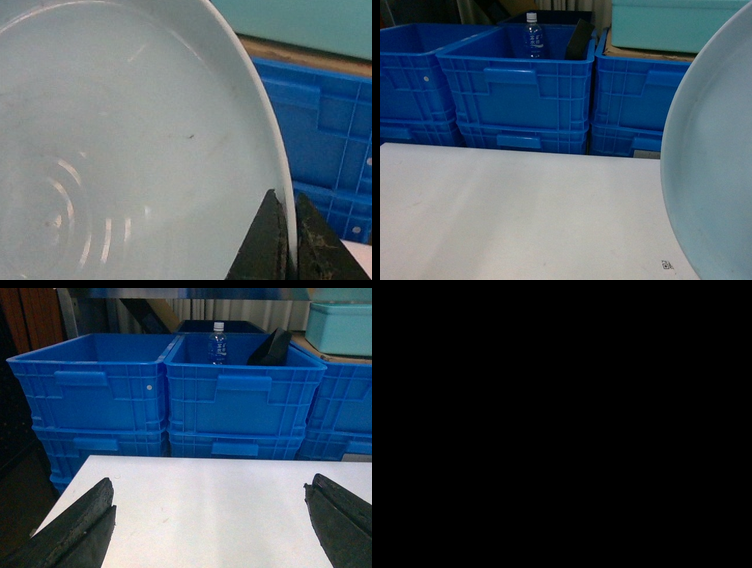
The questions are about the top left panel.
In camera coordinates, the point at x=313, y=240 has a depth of 3.1 in.
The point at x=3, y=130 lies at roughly 6.1 in from the camera.
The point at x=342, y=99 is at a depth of 18.5 in.
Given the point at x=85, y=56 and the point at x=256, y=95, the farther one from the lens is the point at x=85, y=56.
